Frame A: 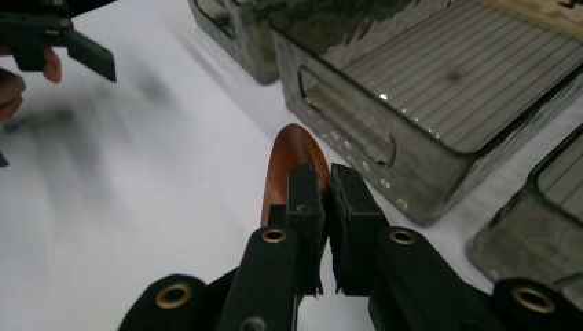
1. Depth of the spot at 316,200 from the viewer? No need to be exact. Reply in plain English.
Approximately 8 cm.
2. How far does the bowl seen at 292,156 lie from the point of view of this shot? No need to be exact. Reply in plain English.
Roughly 12 cm.
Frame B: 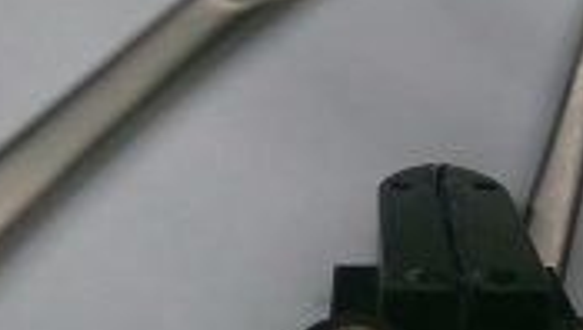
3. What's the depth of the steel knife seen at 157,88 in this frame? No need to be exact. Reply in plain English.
Its depth is about 12 cm.
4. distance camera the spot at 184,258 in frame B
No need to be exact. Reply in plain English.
Around 11 cm.
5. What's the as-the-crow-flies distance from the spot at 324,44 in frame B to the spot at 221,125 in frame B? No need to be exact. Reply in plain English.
That's roughly 2 cm.
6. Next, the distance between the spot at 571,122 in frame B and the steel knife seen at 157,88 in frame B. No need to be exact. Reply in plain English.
Just about 7 cm.
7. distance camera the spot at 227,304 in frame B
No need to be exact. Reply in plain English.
I'd estimate 11 cm.
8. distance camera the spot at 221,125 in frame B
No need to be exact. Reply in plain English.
12 cm, roughly.
